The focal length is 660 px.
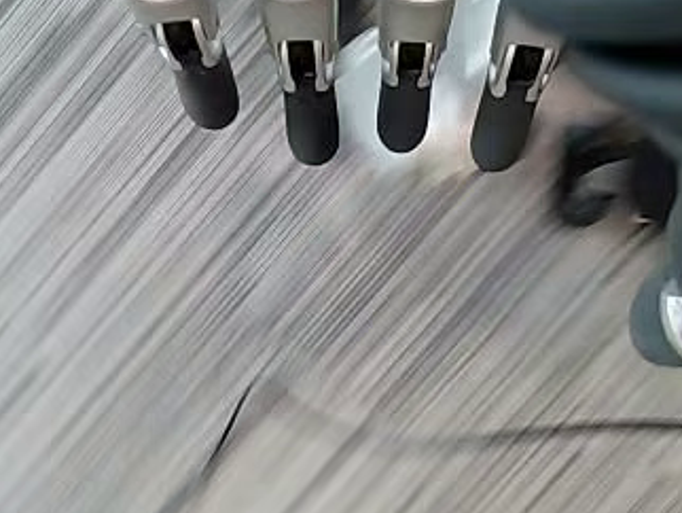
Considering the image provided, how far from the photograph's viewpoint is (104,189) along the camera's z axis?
70.5 cm

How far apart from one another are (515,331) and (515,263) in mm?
71

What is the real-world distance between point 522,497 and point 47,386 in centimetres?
51.7

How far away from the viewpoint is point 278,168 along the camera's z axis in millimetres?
683

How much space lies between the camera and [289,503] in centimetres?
71.3

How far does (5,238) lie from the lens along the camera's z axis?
2.369 feet

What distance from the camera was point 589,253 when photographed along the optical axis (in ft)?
2.16

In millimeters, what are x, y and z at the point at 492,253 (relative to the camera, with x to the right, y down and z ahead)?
(156, -3, 670)

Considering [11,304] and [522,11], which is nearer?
[522,11]

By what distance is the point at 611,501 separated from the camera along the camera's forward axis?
68.9cm

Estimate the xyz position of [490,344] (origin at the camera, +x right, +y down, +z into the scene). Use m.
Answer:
(0.157, 0.093, 0.679)

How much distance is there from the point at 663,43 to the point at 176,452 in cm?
72.4

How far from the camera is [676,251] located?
10.7 cm

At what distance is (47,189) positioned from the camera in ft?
2.34

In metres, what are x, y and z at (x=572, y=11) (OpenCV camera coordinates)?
(0.024, -0.025, 0.068)

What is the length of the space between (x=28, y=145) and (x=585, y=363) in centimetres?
61.2

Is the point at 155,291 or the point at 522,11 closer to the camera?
the point at 522,11

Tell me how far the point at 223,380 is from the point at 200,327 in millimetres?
61

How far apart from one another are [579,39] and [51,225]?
0.72m

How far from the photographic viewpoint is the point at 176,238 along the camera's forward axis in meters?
0.70
